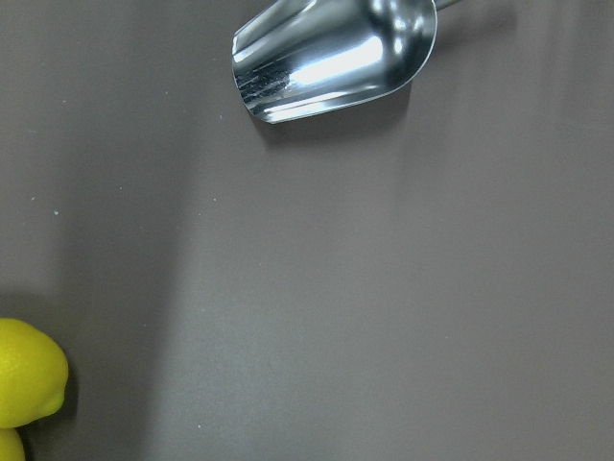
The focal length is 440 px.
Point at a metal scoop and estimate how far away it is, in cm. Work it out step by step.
Position in the image: (310, 57)
Edge pixels: (233, 61), (425, 61)
Apparent size = 425 − 233 = 192 px
Physical size ≈ 13.7 cm
Distance from the camera = focal length × physical size ÷ apparent size = 440 × 13.7 ÷ 192 = 31.4 cm
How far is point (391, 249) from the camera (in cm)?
35.8
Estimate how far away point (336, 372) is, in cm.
36.2
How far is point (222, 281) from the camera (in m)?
0.349
